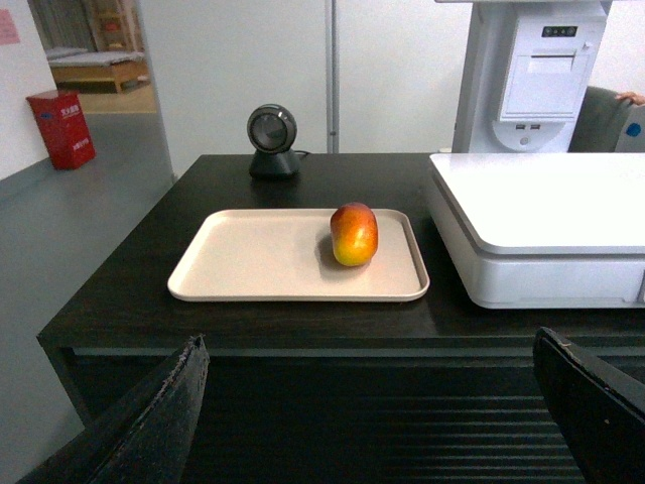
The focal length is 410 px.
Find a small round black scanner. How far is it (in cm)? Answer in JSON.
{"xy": [272, 141], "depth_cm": 75.2}
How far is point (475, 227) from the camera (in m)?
0.412
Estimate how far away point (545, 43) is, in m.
0.575
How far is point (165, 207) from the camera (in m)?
0.675
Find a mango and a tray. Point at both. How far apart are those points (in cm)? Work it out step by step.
Mango: pixel (354, 233), depth ≈ 48.8 cm
Tray: pixel (252, 262), depth ≈ 52.1 cm
Offset in the image plane ≈ 13.4 cm
Depth offset = 52.1 - 48.8 = 3.3 cm
Distance = √(offset in the image plane² + depth offset²) = √(13.4² + 3.3²) = 13.8 cm
